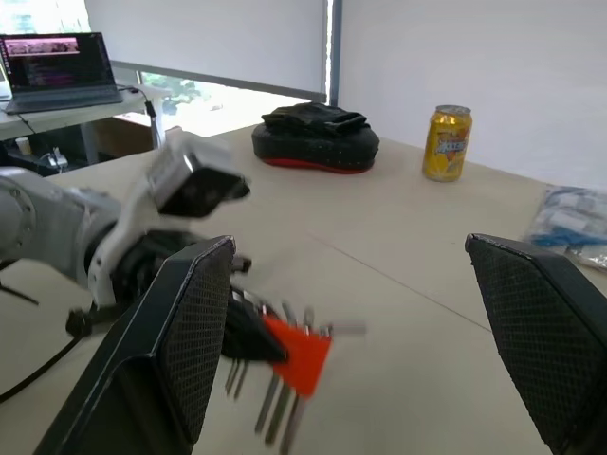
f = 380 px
How far away from the viewer does the point at (x=500, y=326) sit in mm? -> 85
Find the real distance, not the image one, between the point at (x=500, y=326) and the point at (x=192, y=344). Answer in mm. -> 68
Say the depth of the point at (x=179, y=302). Answer in mm. -> 67
Which is closer: the point at (x=89, y=220), the point at (x=192, y=344)? -> point at (x=192, y=344)
How far does the camera sit from the point at (x=602, y=257) in mm? -> 409
How much distance separates the camera from the point at (x=172, y=261) in mm? -> 77
Find the distance between the point at (x=492, y=254) and the camera. Answer in mm. -> 89
